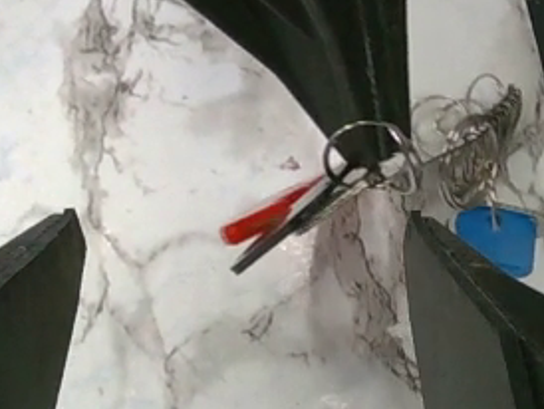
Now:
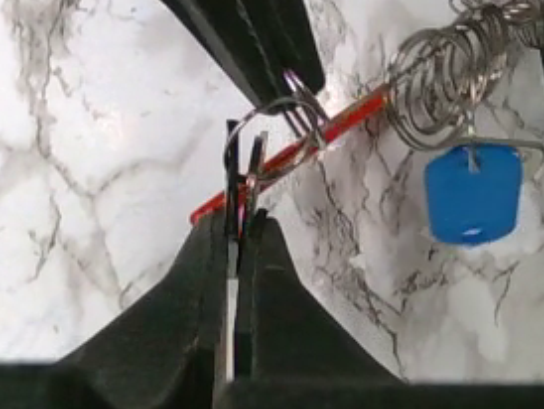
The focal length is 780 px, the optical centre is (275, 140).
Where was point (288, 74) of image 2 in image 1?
[391, 127]
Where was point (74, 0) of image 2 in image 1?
[128, 87]
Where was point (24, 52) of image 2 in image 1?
[79, 132]
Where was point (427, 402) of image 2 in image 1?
on the gripper
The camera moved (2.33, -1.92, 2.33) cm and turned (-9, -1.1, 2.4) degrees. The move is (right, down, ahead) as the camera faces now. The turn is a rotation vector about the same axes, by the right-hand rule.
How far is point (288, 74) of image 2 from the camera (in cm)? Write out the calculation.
In image 1: (391, 127)
Lens distortion: small
Corrected for the turn = (391, 127) rotated by (9, 1.1, -2.4) degrees = (405, -2)
Disparity in x = 405 - 288 = 117 px
Pixels from centre = 405 - 275 = 130 px
Depth = (focal length * move right - pixels from centre * move ahead) / disparity = (780 * 2.33 - 130 * 2.33) / 117 = (1817.4 - 302.9) / 117 = 1514.5 / 117 = 12.9 cm
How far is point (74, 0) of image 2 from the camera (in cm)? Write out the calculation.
In image 1: (128, 87)
Lens distortion: small
Corrected for the turn = (128, 87) rotated by (9, 1.1, -2.4) degrees = (136, -32)
Disparity in x = 136 - 74 = 62 px
Pixels from centre = 136 - 275 = -139 px
Depth = (focal length * move right - pixels from centre * move ahead) / disparity = (780 * 2.33 - (-139) * 2.33) / 62 = (1817.4 - (-323.87)) / 62 = 2141.27 / 62 = 34.5 cm
